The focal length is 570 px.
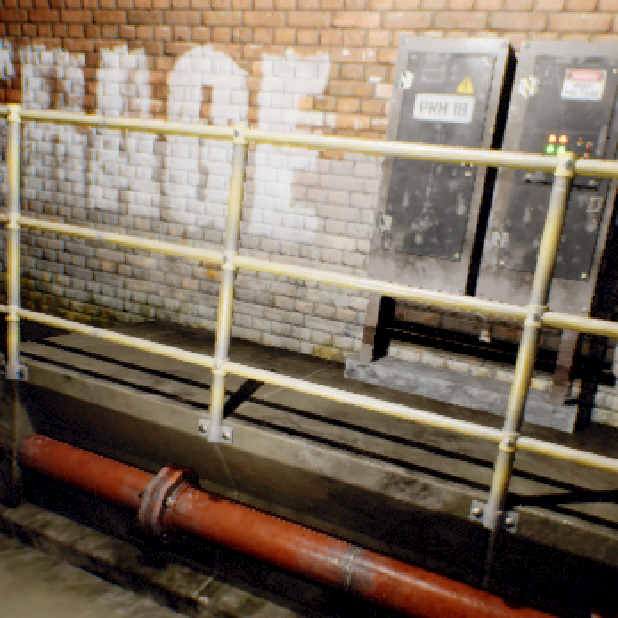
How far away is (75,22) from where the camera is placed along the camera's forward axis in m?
4.40

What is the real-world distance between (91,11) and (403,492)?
3991mm

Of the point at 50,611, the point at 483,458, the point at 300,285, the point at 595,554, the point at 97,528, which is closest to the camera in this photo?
the point at 595,554

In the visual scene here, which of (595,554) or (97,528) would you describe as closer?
(595,554)

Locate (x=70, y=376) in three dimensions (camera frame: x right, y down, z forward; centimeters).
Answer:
(-119, 35, 296)

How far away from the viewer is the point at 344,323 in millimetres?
3775

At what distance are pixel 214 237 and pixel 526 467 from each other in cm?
267

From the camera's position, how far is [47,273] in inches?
194

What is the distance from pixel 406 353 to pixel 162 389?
1.53 meters

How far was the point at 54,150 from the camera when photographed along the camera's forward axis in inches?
186

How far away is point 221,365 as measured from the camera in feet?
8.19

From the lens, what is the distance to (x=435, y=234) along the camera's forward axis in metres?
3.13

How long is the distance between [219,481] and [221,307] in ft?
3.21

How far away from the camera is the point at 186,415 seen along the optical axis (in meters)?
2.66

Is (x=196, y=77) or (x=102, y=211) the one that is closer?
(x=196, y=77)

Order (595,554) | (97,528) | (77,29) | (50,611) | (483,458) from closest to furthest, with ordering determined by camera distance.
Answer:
(595,554) < (483,458) < (50,611) < (97,528) < (77,29)

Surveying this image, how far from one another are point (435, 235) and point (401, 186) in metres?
0.34

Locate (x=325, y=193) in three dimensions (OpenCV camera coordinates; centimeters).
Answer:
(11, -73, 373)

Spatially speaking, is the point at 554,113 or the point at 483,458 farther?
the point at 554,113

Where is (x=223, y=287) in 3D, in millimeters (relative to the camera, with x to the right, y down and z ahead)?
(-353, -82, 2450)

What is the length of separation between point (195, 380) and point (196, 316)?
127cm

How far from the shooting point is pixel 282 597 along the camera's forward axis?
2660 millimetres

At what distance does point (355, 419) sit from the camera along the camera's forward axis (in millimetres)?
2760
